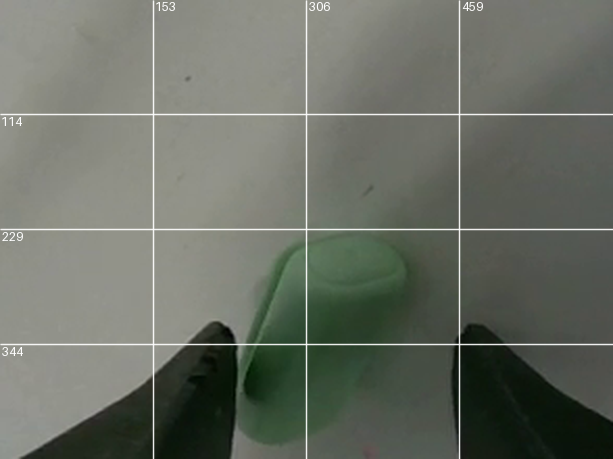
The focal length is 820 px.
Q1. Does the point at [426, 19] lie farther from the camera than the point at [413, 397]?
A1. no

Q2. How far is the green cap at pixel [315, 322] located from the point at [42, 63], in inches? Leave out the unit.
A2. 2.8

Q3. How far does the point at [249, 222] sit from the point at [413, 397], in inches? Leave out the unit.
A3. 1.8

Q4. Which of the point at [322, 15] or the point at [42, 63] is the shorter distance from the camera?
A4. point at [322, 15]

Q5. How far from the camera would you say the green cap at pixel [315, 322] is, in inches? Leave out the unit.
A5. 5.8

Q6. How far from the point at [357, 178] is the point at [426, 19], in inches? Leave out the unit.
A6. 1.2

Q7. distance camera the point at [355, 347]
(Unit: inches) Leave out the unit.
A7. 5.9

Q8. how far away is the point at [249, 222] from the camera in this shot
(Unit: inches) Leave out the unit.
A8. 6.1

